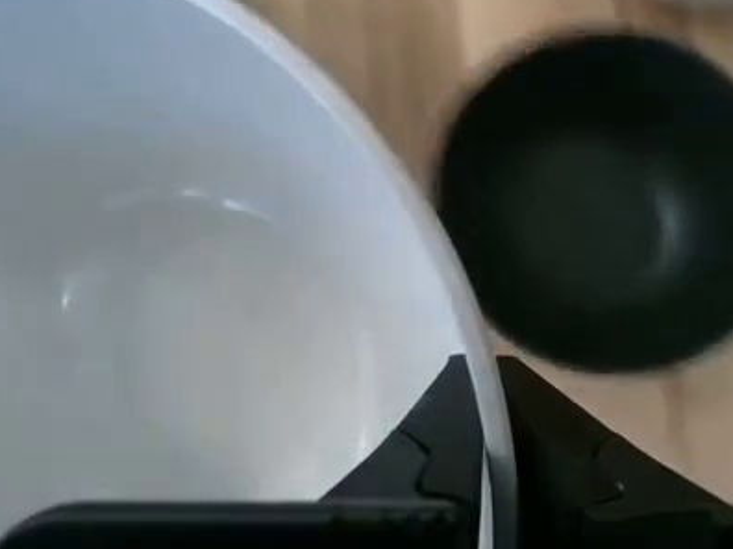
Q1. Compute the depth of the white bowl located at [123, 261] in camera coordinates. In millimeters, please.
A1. 161 millimeters

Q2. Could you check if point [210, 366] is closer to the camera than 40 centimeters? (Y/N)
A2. Y

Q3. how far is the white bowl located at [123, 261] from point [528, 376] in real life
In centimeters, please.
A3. 11.2 centimeters

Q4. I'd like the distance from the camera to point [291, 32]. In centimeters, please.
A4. 35.0 centimeters

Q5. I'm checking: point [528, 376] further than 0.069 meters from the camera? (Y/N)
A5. Y

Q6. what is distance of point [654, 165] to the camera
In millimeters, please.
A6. 290 millimeters

